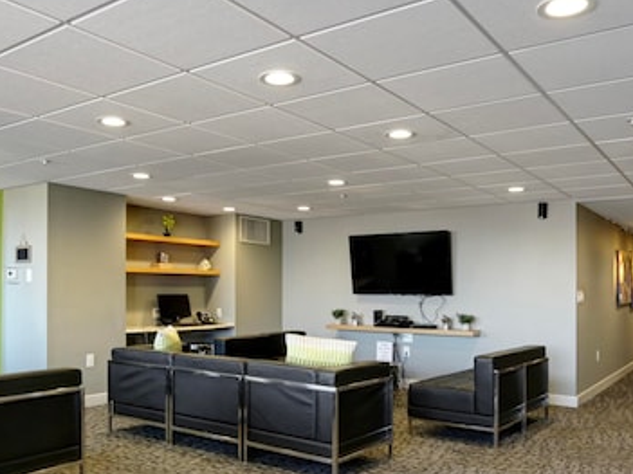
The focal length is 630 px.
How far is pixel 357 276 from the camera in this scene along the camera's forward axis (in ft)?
30.1

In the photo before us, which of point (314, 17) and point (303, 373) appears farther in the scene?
point (303, 373)

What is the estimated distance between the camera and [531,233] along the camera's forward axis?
785cm

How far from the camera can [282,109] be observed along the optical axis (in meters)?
3.98

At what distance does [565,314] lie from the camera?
7489mm

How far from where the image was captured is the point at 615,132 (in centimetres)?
439

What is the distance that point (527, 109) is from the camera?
3.89 m

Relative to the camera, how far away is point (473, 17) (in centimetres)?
263

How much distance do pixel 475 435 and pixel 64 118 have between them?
4416 mm

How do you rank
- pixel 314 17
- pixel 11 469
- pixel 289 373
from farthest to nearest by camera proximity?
pixel 289 373, pixel 11 469, pixel 314 17

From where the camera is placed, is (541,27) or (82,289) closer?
(541,27)

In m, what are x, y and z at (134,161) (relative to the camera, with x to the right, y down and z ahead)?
(-1.62, -0.67, 5.66)

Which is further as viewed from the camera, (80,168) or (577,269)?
(577,269)

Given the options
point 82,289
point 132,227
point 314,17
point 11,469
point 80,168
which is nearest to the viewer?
point 314,17

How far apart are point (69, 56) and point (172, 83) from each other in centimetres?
56

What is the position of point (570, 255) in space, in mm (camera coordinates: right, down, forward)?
(3085, 222, 7499)

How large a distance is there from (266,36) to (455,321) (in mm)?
6221

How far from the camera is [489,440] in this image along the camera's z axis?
5598 mm

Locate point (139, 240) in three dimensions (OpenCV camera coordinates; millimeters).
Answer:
(-2423, 57, 8692)

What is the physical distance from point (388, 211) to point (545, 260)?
7.55 feet

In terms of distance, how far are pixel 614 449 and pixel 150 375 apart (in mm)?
4155

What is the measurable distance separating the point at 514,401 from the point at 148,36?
458 cm

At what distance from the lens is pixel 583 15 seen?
2.58 metres
